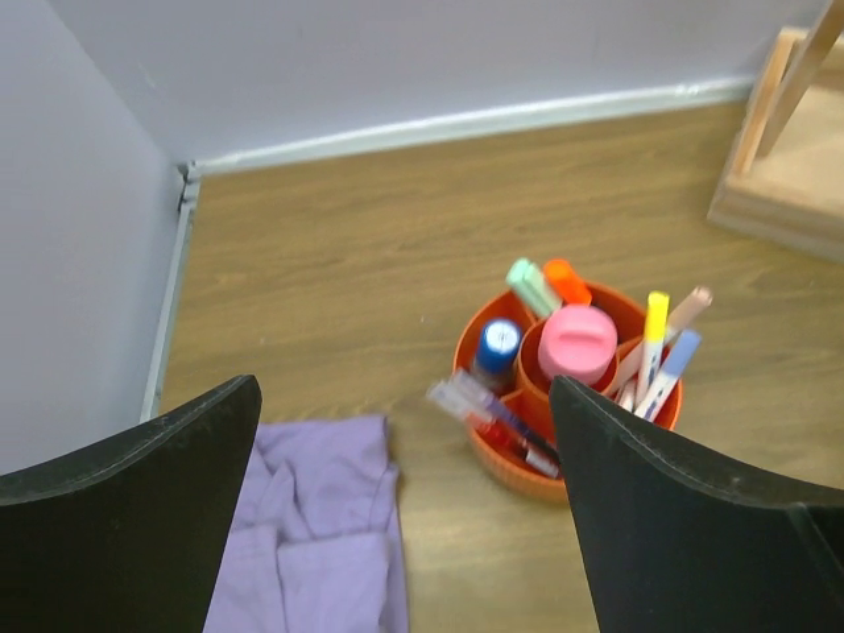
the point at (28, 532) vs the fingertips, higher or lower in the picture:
Lower.
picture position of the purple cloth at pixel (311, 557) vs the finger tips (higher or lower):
Lower.
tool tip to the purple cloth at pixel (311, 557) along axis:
2 cm.
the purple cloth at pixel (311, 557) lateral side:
Left.
